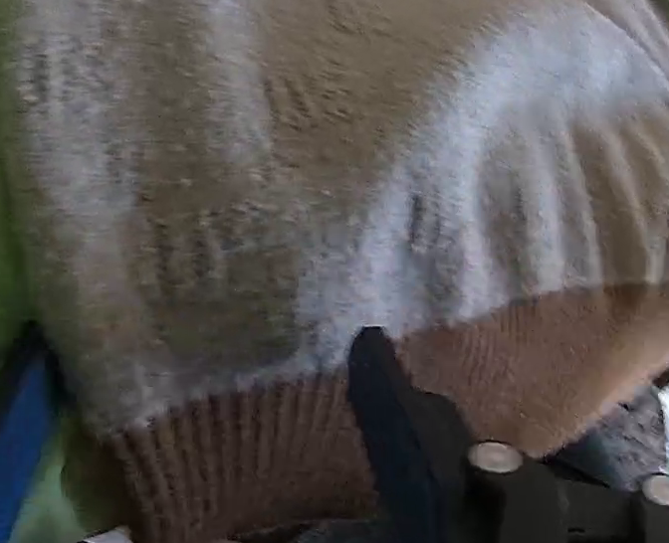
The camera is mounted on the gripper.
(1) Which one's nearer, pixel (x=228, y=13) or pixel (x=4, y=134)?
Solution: Pixel (x=4, y=134).
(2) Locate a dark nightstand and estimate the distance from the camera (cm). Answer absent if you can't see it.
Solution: absent
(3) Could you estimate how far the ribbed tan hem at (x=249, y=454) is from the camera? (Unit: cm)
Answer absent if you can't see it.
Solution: About 12.5 centimeters.
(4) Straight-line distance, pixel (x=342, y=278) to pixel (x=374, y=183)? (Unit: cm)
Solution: About 2.5 centimeters.
